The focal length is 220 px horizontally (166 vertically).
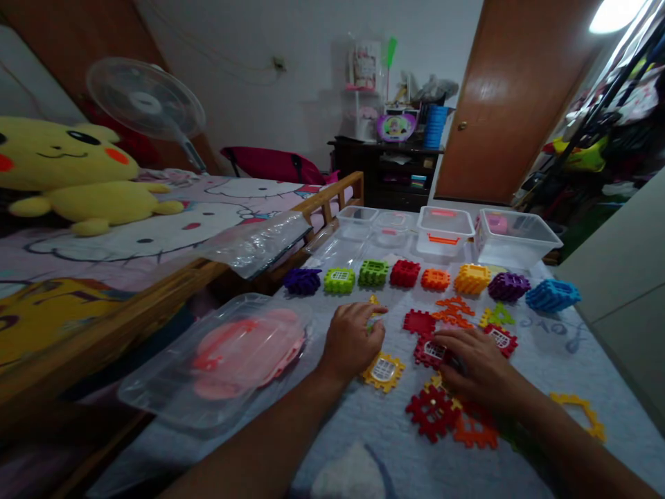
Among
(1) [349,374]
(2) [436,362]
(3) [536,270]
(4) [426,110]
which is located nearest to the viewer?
(1) [349,374]

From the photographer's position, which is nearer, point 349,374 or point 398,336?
point 349,374

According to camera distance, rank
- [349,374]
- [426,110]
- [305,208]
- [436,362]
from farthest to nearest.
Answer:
[426,110] > [305,208] > [436,362] > [349,374]

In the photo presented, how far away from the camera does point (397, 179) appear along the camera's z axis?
180.3 cm

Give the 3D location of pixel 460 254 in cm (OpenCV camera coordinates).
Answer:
(35.1, 1.8, 52.5)

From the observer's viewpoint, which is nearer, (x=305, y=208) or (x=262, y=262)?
(x=262, y=262)

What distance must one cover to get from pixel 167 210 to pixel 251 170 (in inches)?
22.27

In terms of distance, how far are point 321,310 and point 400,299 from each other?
0.152 meters

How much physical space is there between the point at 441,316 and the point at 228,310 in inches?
14.48

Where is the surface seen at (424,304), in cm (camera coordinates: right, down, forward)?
(18.0, 14.4, 39.5)

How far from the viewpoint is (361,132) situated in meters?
1.796

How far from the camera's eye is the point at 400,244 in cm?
59.1

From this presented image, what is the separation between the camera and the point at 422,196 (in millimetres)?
1790

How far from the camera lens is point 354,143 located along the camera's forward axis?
70.13 inches

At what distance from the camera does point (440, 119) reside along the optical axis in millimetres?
1406

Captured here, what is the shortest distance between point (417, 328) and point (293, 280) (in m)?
0.250

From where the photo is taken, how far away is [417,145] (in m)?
1.649

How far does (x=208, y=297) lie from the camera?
0.474m

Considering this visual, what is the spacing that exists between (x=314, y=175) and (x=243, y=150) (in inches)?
15.96

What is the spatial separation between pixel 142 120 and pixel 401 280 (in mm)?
1725

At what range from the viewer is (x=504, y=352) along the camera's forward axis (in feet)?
0.927

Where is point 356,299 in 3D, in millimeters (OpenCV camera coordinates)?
(49, 131, 430)

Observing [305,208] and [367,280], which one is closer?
[367,280]
